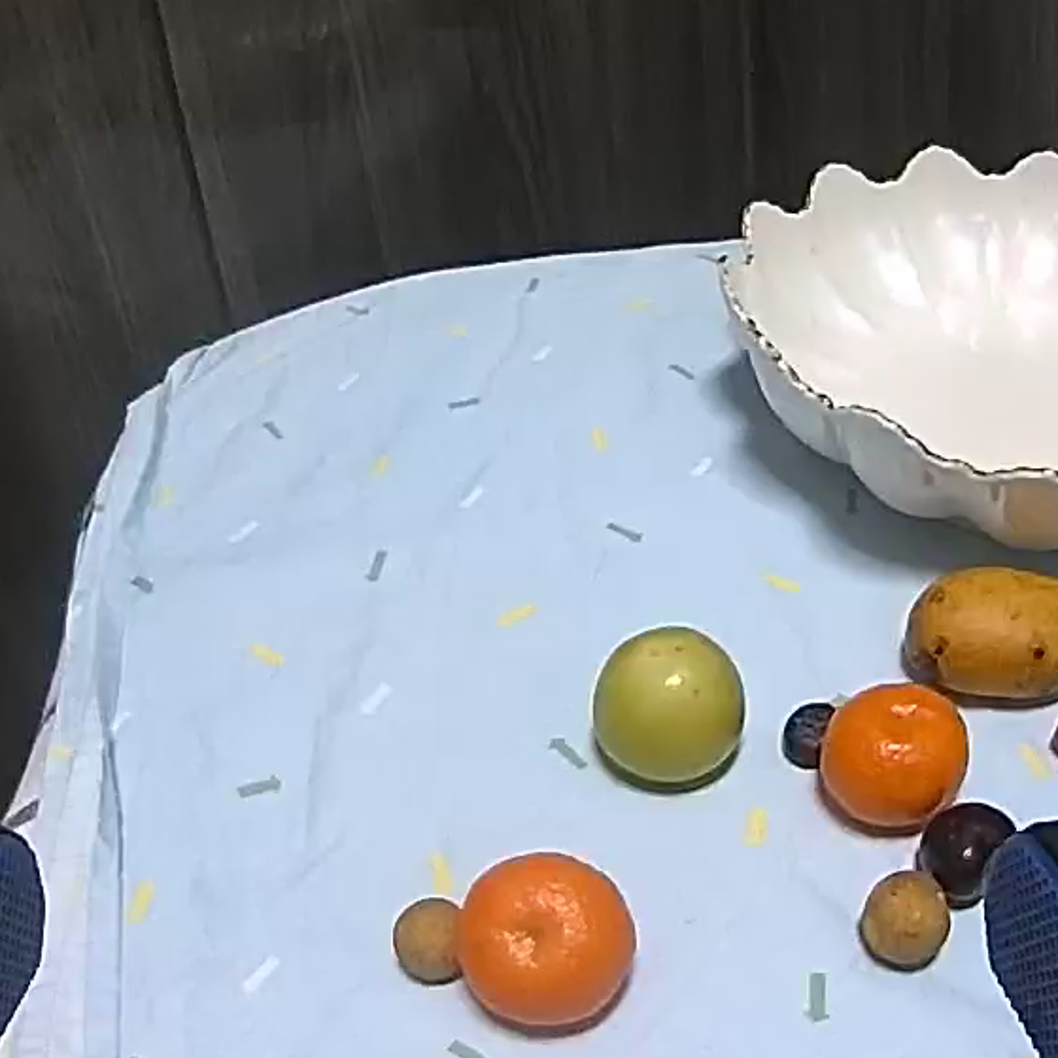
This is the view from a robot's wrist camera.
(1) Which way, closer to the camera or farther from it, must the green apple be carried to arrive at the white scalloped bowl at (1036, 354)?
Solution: farther
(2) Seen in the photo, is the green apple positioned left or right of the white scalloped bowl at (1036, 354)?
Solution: left
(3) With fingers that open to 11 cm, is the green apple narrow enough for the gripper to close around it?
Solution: Yes.
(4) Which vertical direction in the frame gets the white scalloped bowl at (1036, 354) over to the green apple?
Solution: down
